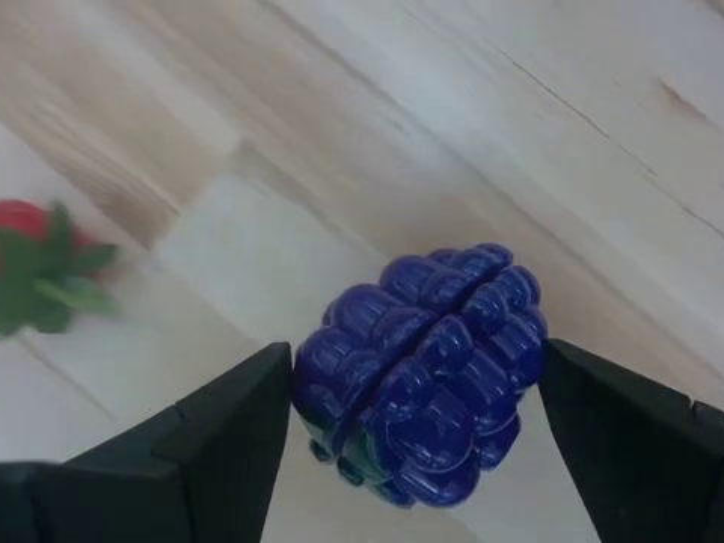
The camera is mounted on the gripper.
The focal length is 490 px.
Along the viewing direction, how far away is the spot at pixel (258, 61)?
[A] 14.2 cm
[B] 55.6 cm
[C] 28.0 cm
[D] 110.1 cm
A
Tell me whether the spot at pixel (690, 58) is closer to the camera than the spot at pixel (528, 288).
[A] Yes
[B] No
B
Relative to the spot at pixel (554, 349), how far back does the spot at pixel (282, 98) sit?
[A] 3.0 cm
[B] 4.3 cm
B
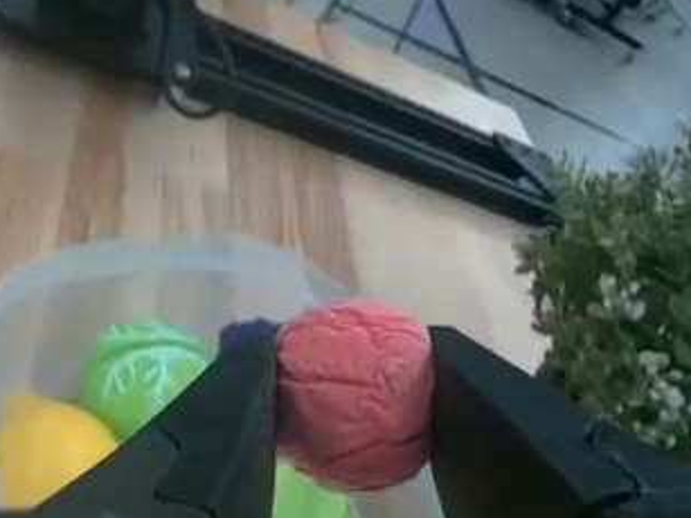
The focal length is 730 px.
Along the viewing direction, how far away is the spot at pixel (61, 440)?
[A] 21.0 cm
[B] 10.5 cm
[C] 41.9 cm
[D] 83.5 cm
A
Tell me whether the spot at pixel (602, 327) is closer to the camera than the spot at pixel (424, 122).
[A] Yes
[B] No
A
Relative to the spot at pixel (595, 379), how far back does the spot at pixel (478, 273) sit?
[A] 23.8 cm
[B] 47.7 cm
A
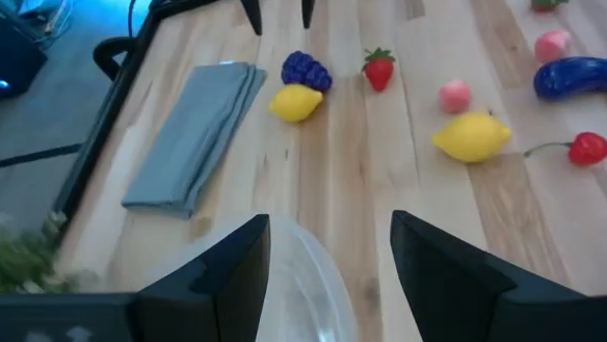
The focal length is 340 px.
Along the viewing direction, how far away is the spot at pixel (434, 2)?
[A] 87.0 cm
[B] 45.1 cm
[C] 167.8 cm
B
Tell me whether the spot at pixel (596, 160) is closer to the camera than the spot at pixel (400, 37).
[A] Yes
[B] No
A
Relative to the spot at pixel (263, 114), how far back does the spot at pixel (32, 177) sit?
[A] 96.7 cm
[B] 159.0 cm
B
